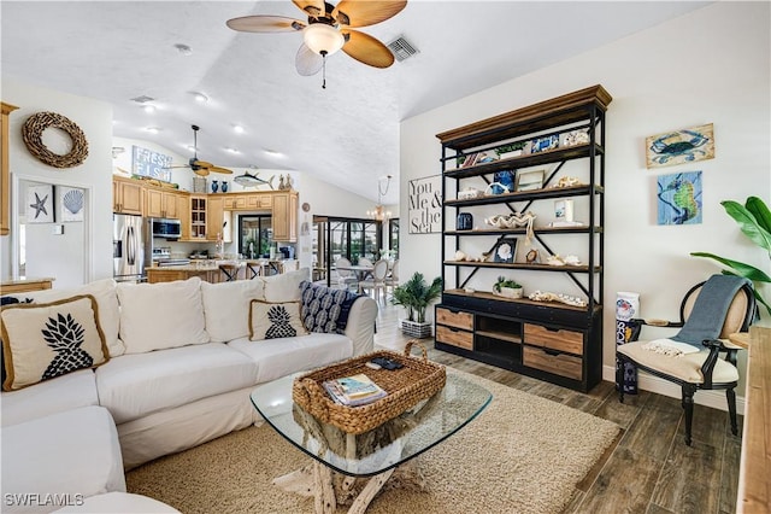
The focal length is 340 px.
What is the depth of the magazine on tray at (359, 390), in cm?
162.3
